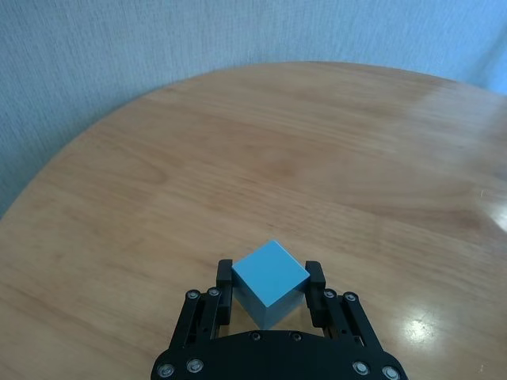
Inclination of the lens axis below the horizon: 44°
